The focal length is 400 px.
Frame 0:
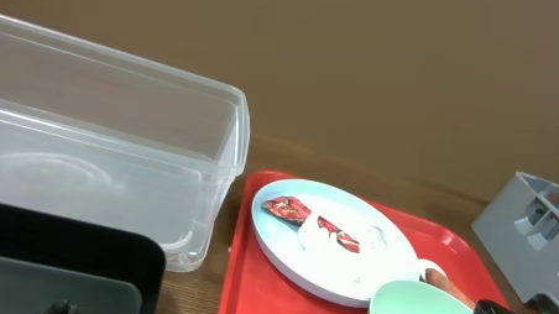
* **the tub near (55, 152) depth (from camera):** 27.2 cm
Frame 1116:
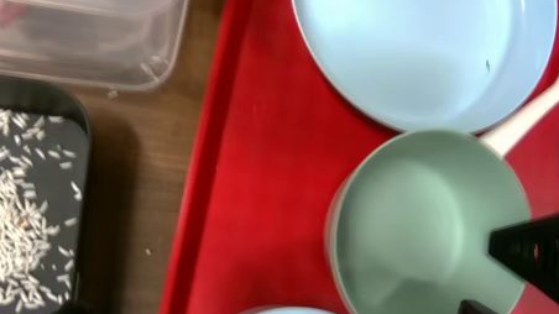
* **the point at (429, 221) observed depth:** 26.0 cm
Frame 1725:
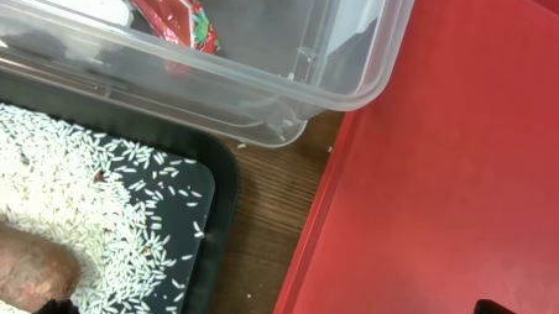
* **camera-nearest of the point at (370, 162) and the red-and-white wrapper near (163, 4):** The red-and-white wrapper near (163, 4)
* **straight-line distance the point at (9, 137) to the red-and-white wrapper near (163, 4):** 11.1 cm
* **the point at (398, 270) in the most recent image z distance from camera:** 25.7 cm
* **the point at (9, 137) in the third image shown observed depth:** 21.6 cm
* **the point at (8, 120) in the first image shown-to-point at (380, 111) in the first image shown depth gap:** 36.4 cm
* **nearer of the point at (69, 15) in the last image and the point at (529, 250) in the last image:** The point at (69, 15) in the last image
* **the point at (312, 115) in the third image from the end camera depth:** 61.6 cm
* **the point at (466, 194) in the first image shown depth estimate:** 68.4 cm
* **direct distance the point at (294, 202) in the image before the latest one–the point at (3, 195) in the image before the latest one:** 15.8 cm
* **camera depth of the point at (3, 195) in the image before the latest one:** 20.6 cm
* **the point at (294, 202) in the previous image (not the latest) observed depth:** 24.2 cm
